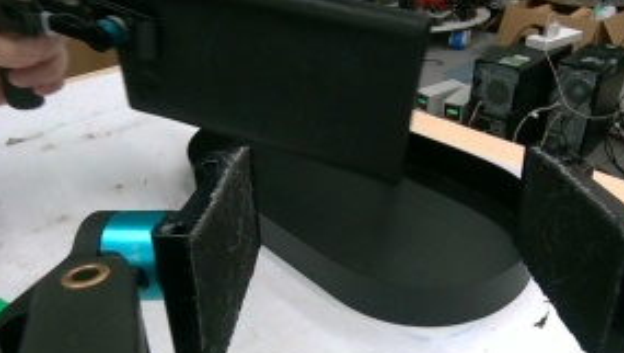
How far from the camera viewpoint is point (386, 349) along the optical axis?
242 millimetres

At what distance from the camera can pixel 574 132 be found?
5.038 ft

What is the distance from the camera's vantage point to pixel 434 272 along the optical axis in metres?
0.286

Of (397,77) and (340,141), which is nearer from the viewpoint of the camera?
(397,77)

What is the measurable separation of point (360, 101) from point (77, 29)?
160 millimetres

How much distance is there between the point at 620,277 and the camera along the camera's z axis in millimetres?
70

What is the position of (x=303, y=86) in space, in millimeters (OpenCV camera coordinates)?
(-4, -50, 271)

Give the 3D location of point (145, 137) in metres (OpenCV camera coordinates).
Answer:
(-0.163, -0.038, 0.489)

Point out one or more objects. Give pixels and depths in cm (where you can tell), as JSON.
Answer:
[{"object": "tray", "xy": [412, 279]}, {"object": "wallet", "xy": [270, 66], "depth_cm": 27.2}]

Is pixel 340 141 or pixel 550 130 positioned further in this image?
pixel 550 130

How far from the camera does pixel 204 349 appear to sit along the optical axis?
0.262ft

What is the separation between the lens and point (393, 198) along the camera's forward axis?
36.1cm

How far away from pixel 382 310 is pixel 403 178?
0.152 meters

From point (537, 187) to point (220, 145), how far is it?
37.1 centimetres

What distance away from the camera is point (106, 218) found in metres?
0.091

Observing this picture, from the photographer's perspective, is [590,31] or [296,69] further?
[590,31]

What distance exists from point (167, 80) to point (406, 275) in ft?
0.621

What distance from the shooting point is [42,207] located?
390 millimetres
